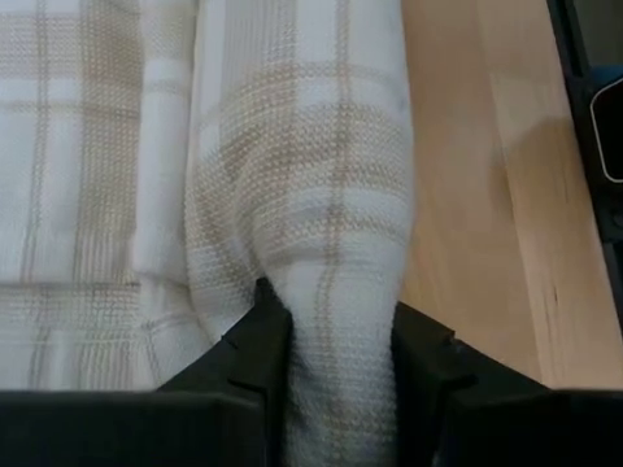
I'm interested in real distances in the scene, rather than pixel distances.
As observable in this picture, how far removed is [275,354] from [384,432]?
0.03 m

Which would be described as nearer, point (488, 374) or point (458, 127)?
point (488, 374)

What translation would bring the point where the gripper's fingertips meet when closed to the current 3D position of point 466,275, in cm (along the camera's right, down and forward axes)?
(5.2, -0.5, 4.3)

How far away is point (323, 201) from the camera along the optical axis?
93 millimetres

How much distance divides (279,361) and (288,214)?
0.114ft

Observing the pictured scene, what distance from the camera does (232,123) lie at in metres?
0.11

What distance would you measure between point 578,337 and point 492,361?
0.398 feet

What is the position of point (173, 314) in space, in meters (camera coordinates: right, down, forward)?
(-0.041, 0.024, 0.122)

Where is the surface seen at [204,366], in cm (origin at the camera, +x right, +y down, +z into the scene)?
(-1.7, 2.1, 6.4)

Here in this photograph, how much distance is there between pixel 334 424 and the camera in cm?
8.0

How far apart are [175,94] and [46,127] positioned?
0.04m

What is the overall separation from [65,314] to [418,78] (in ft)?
0.49

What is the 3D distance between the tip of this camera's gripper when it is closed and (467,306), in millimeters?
66

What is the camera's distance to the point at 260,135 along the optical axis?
10.2 centimetres

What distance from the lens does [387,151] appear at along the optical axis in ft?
0.32

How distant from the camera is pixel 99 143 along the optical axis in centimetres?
12.8

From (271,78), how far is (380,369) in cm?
7.1

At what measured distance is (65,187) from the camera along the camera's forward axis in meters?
0.12

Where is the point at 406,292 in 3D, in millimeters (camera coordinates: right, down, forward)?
(32, 20, 143)

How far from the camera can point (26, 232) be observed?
11.8 centimetres

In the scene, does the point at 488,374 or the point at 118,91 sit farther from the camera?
the point at 118,91

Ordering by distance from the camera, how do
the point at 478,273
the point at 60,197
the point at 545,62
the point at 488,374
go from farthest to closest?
the point at 545,62 → the point at 478,273 → the point at 60,197 → the point at 488,374

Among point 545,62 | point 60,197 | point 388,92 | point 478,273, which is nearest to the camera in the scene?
point 388,92

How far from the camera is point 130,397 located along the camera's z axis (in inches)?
1.37

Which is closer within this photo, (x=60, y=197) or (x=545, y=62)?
(x=60, y=197)

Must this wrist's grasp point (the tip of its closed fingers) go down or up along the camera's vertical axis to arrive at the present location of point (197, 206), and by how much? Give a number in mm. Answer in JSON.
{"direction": "up", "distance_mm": 27}

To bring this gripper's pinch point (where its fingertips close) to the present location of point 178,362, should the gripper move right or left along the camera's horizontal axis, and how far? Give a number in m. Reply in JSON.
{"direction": "left", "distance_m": 0.041}
